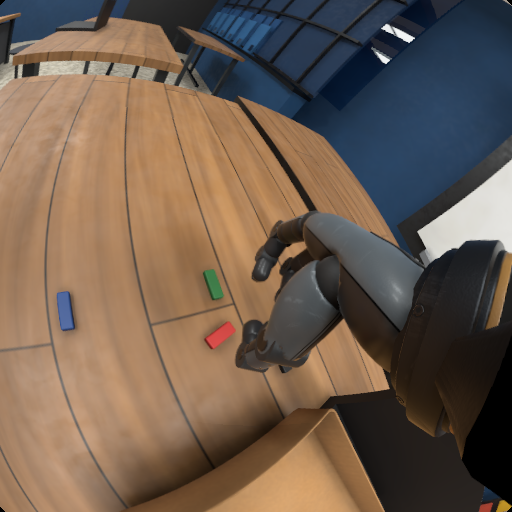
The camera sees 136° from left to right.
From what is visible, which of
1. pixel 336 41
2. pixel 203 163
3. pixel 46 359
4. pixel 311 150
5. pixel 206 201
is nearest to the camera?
pixel 46 359

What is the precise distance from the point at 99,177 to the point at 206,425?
0.31m

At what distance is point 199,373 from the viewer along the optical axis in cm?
18.3

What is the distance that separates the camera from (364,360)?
0.33m

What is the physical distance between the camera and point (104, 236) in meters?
0.19

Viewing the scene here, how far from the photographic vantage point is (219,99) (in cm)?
54.4

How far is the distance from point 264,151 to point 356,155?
5.362 feet

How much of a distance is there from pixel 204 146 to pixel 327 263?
1.231 ft

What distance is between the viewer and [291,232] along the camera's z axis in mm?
151

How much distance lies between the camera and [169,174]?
28.6 cm

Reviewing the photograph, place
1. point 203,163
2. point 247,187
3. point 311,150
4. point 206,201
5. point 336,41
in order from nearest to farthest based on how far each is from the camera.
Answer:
point 206,201
point 203,163
point 247,187
point 311,150
point 336,41

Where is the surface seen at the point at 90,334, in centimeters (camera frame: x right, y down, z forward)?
(-14.6, 6.9, 14.3)

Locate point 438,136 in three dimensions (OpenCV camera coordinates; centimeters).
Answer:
(144.0, -94.3, 108.2)

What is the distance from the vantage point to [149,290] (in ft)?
0.65

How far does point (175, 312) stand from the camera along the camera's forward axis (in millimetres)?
202

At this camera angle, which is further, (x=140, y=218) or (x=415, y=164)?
(x=415, y=164)

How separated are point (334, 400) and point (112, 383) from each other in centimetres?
26.3

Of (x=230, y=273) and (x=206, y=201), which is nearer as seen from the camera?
(x=230, y=273)

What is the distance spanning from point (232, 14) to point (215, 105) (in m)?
4.22

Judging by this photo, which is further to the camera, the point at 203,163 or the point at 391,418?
the point at 203,163

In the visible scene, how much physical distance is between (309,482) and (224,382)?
0.17 m

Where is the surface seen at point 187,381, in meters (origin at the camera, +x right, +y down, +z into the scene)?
(-0.065, 0.118, 0.173)

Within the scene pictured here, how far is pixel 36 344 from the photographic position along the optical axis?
0.345ft
